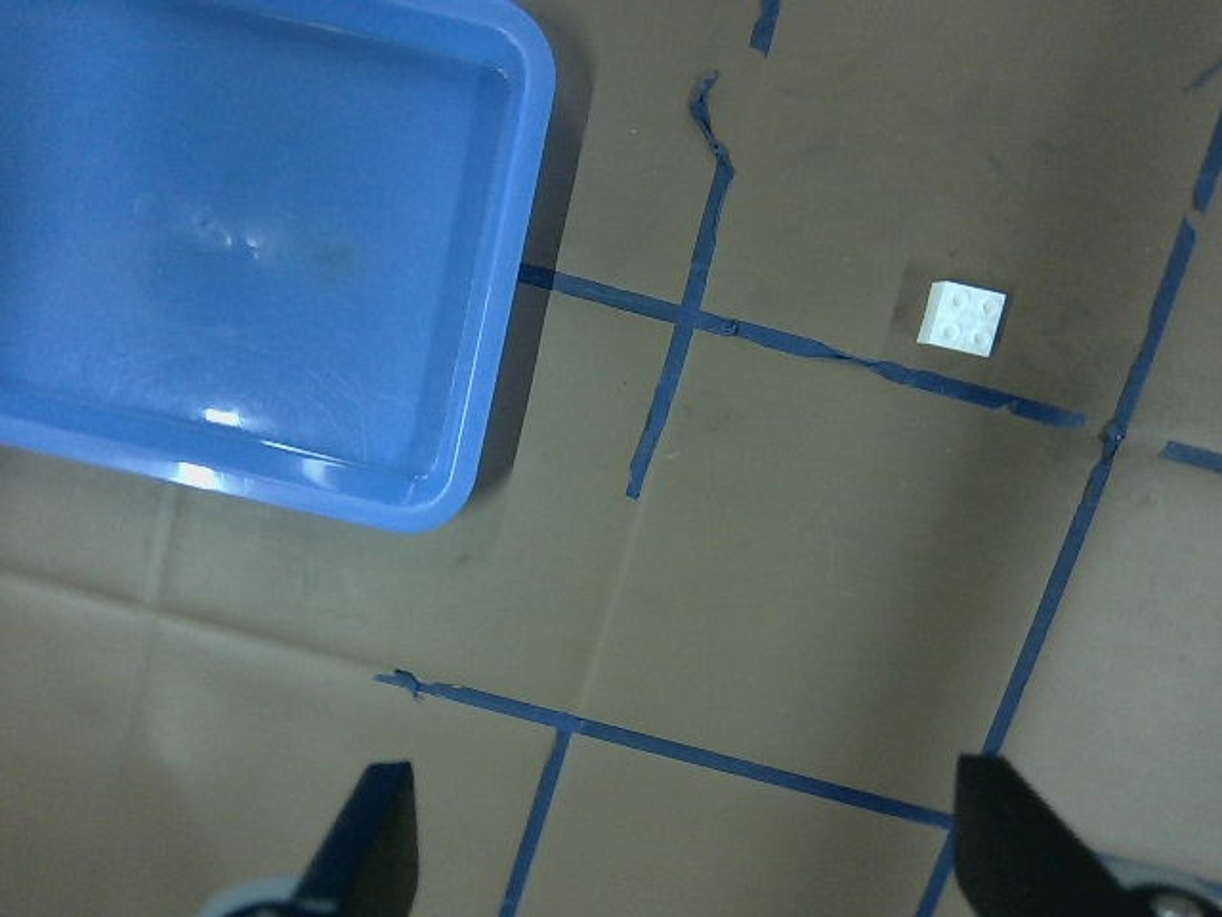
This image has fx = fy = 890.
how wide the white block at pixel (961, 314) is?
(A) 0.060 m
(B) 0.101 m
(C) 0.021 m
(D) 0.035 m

D

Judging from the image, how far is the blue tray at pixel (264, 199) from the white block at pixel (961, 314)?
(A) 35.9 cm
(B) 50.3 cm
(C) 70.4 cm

A

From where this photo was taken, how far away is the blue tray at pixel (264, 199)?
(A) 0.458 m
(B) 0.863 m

A

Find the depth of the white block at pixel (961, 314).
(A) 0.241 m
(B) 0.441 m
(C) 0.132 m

B

